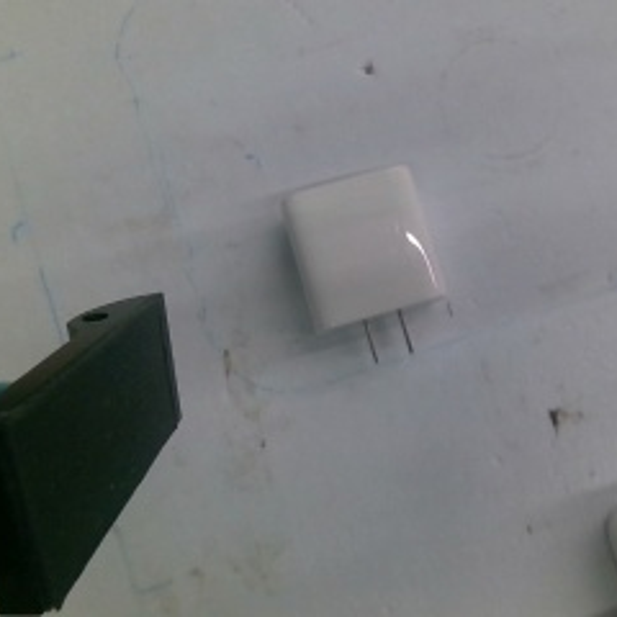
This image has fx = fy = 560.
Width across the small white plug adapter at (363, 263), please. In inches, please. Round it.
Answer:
~2 inches
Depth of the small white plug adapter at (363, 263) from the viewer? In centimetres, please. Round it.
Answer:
~19 centimetres
